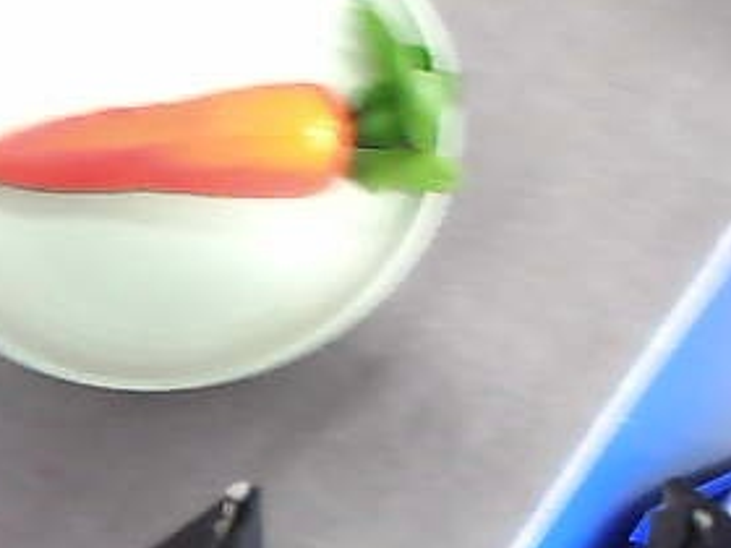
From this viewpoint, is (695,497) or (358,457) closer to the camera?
(695,497)

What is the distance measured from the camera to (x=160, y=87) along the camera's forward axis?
46.1 cm

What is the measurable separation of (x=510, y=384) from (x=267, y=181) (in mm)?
110

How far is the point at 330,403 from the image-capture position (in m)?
0.417

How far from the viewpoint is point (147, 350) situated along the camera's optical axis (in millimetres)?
421

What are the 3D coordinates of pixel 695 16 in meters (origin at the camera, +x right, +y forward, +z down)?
(0.129, 0.458, -0.101)

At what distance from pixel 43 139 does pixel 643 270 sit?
0.716 feet

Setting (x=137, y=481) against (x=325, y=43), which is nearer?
(x=137, y=481)

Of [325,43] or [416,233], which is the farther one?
[325,43]

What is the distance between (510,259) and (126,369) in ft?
0.461

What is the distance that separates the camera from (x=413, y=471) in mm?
406

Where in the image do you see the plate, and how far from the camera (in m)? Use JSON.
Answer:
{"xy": [105, 296], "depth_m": 0.430}

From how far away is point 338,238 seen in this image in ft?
1.406

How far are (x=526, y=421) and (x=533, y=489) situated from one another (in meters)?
0.024

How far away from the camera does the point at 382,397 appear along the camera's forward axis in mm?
416

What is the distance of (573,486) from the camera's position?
410mm

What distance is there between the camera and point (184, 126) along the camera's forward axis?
1.334 feet

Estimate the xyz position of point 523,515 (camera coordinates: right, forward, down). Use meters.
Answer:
(0.053, 0.398, 0.082)
